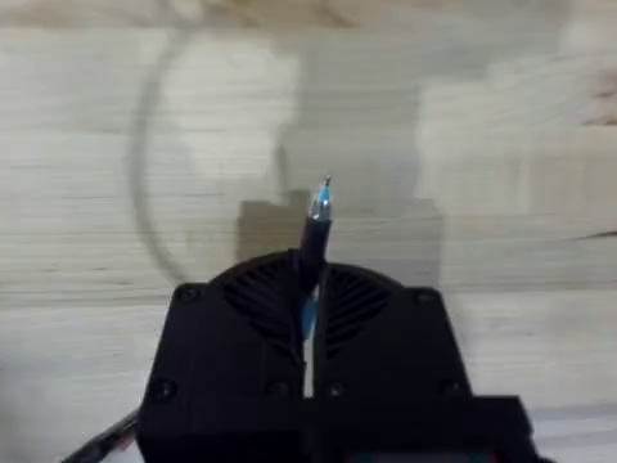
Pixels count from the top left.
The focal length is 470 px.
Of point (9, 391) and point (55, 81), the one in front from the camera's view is point (55, 81).
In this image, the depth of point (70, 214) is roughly 23.1 cm.
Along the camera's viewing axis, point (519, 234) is 25.7 cm out.
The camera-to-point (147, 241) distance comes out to 24.0 cm.
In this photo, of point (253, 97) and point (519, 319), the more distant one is point (519, 319).
